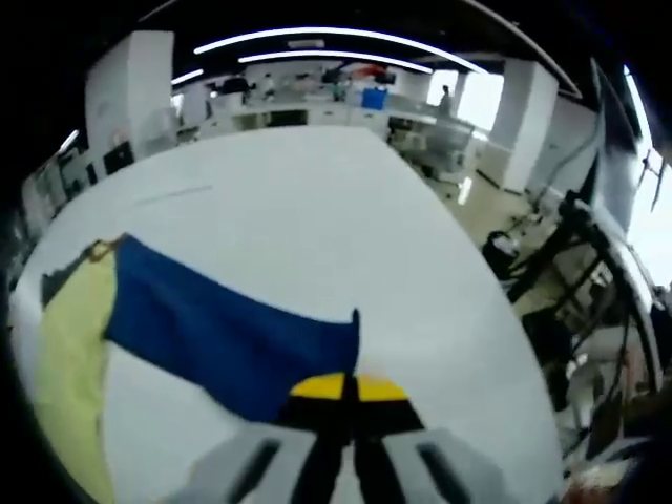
| range to the point at (284, 253) | 23.6 centimetres |
| camera depth of the point at (471, 343) | 17.7 centimetres |
| true distance the point at (290, 301) to the point at (284, 253) | 6.4 centimetres |
| the point at (470, 189) camera range | 249.1 centimetres |
| distance camera to the point at (290, 301) | 19.6 centimetres |
| camera-to-point at (378, 101) distance | 180.0 centimetres |
| deeper object, the point at (284, 92) vs the point at (307, 294) | The point at (284, 92) |
